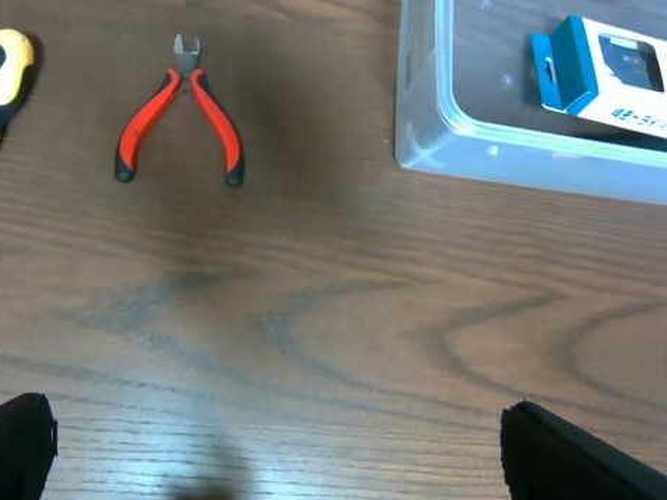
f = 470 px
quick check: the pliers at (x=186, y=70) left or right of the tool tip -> Left
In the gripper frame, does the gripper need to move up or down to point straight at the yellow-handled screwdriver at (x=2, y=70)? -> Up
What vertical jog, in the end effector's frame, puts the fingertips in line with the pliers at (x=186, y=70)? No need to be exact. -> 2 inches up
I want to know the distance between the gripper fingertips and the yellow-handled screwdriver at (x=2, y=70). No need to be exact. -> ~11 inches
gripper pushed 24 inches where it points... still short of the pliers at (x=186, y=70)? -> No
